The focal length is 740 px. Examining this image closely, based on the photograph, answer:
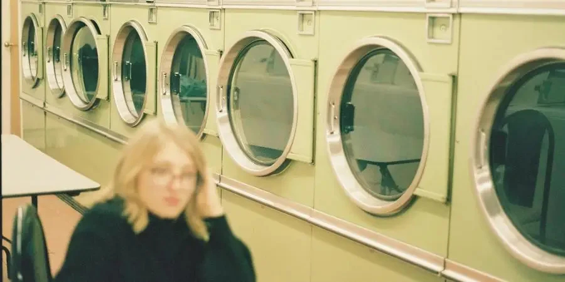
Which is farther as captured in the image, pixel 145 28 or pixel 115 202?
pixel 145 28

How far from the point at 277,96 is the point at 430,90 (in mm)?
1750

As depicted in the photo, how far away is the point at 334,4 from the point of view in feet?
10.8

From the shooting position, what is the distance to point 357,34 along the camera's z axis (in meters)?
3.17

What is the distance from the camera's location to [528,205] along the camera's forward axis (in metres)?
2.72

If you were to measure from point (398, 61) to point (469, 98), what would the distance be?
0.65m

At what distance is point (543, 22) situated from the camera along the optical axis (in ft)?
7.62

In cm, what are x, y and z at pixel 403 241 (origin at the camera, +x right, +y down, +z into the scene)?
(50, 41, 304)

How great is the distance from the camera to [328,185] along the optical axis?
11.4ft

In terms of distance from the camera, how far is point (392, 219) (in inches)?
122

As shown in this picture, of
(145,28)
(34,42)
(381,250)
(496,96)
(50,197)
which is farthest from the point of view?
(34,42)

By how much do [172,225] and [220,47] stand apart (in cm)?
233

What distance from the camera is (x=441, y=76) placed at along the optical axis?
270 cm

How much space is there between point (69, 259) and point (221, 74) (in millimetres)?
2392

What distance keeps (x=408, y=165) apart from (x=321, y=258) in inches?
25.0

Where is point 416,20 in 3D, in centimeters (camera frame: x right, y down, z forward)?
(52, -47, 286)

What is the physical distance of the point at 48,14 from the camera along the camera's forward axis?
735 centimetres

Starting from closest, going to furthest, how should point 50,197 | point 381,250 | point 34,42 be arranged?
point 381,250, point 50,197, point 34,42

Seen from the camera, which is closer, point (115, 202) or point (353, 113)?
point (115, 202)

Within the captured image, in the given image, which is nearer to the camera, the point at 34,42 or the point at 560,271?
the point at 560,271

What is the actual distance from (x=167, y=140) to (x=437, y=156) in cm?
115

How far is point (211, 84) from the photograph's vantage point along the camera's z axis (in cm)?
443

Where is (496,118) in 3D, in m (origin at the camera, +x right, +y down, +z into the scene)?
(0.76, -0.08, 2.62)
